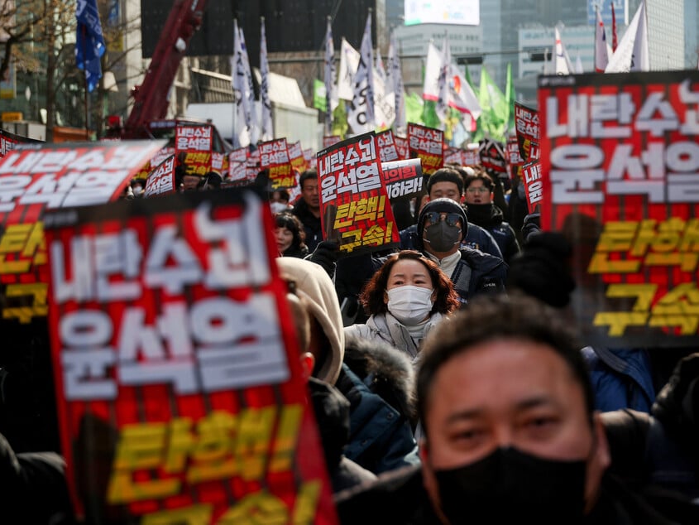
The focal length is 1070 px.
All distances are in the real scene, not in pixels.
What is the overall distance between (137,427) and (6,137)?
189 inches

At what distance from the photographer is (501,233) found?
27.5ft

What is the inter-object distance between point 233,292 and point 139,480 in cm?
37

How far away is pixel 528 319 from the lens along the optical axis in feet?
6.16

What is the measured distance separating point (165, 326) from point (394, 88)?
92.3ft

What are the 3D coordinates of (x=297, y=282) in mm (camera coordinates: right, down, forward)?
(-143, 56, 2935)

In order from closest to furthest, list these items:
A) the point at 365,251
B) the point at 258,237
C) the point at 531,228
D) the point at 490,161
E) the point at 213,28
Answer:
1. the point at 258,237
2. the point at 365,251
3. the point at 531,228
4. the point at 490,161
5. the point at 213,28

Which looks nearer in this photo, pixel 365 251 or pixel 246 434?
pixel 246 434

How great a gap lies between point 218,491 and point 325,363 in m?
1.21

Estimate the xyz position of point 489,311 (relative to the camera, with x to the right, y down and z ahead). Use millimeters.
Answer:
(252, 89, 1924)

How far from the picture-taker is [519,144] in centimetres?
1107

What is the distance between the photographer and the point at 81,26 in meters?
16.1

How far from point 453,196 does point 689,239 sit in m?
5.94

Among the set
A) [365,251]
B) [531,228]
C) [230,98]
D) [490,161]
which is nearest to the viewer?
[365,251]

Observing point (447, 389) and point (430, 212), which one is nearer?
point (447, 389)

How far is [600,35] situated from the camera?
1903cm

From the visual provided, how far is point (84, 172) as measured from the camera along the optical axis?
2.44m

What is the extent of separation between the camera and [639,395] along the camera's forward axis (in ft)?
11.3

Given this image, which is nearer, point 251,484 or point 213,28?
point 251,484

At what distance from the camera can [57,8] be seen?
24.8 meters

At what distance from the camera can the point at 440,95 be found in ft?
96.9

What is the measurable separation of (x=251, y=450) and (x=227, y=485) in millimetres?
74

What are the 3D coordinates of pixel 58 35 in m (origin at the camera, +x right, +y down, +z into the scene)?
(-5.94, -4.63, 21.74)
